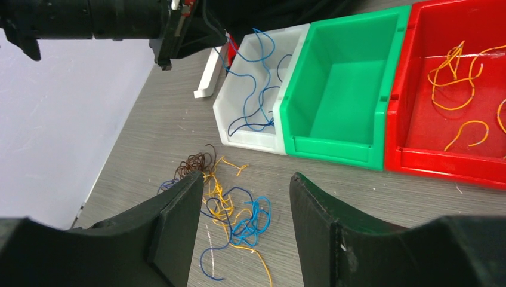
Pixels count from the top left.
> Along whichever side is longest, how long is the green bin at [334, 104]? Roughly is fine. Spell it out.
eighteen centimetres
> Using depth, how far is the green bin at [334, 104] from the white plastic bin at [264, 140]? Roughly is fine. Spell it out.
eleven centimetres
